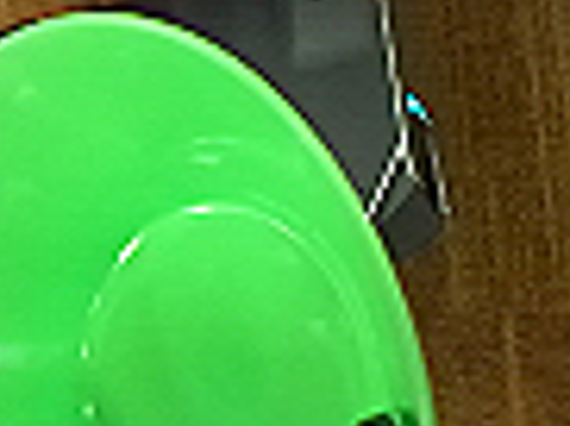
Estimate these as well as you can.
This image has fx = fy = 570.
(1) Guess how far the glossy light green plastic bowl seen at x=103, y=278 is from the lens. Answer in cm. No need to be exact.
Solution: 20 cm
(2) Give me the direct distance from the glossy light green plastic bowl seen at x=103, y=278 to pixel x=447, y=285. Answer in cm. No need to be exact.
Solution: 66 cm
(3) Please report the distance between the lens and pixel x=447, y=285. Answer in cm. No need to be exact.
Solution: 78 cm
(4) Does the gap between the lens and pixel x=140, y=253 exceed 10 cm?
Solution: Yep
(5) How far away does pixel x=97, y=34 sit from the point where this was shot? Answer in cm. No need to be exact.
Solution: 16 cm
(6) Tell me how far it is between pixel x=197, y=416 and pixel x=140, y=253. Answer in cm. No need to be exact.
Solution: 6 cm
(7) Guess how far pixel x=454, y=335 is from the lens. Answer in cm. No need to be exact.
Solution: 78 cm
